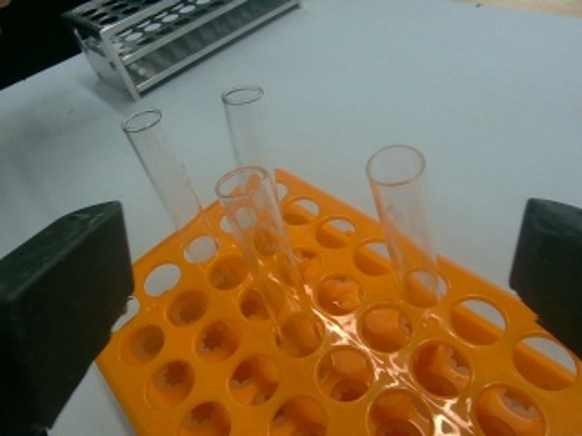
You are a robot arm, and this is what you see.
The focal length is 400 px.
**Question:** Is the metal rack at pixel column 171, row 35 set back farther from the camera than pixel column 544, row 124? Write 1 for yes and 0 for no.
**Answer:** 1

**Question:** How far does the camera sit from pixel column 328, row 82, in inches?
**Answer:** about 14.1 inches

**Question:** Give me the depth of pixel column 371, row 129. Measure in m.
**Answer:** about 0.300 metres

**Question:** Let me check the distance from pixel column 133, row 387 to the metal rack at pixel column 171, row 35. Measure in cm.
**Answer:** about 35.9 centimetres

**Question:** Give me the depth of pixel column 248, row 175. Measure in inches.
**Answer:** about 4.4 inches

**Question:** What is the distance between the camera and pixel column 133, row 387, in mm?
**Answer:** about 144 millimetres

